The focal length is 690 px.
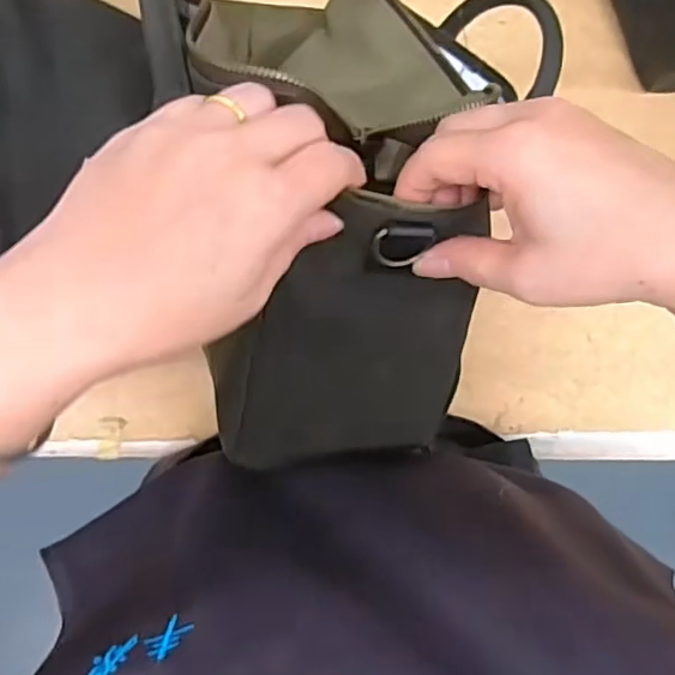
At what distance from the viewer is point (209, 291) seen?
0.232 meters

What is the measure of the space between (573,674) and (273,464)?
19.8 centimetres

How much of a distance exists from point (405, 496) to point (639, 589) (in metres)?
0.105

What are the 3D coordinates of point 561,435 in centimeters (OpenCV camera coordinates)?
(18.6, 7.8, 55.2)

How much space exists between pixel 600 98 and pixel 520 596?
471 mm

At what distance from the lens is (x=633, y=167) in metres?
0.237

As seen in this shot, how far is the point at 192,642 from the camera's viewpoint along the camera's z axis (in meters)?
0.240

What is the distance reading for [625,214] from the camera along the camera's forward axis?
0.757 feet

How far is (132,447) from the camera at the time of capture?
541 mm

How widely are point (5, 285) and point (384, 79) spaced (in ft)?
0.875

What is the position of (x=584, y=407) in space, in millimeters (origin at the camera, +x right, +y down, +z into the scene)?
(205, 55, 552)

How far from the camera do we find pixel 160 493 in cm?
38.3

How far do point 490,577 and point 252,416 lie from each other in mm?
151

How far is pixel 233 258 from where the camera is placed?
0.231 metres

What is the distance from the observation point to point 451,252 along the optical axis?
287 millimetres

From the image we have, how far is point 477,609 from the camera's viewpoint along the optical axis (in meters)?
0.240

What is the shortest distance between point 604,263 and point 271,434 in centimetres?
19.8

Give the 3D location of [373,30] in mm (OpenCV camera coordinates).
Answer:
(25, -192, 414)
